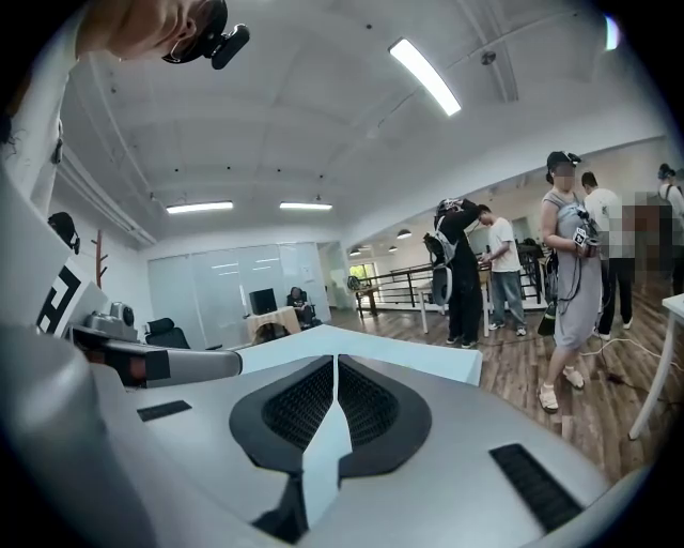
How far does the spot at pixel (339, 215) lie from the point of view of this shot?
It's 477.6 cm away.

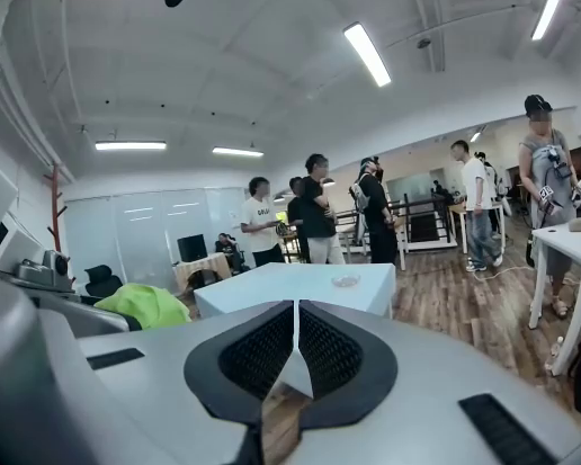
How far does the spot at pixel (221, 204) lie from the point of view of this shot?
It's 400.7 cm away.

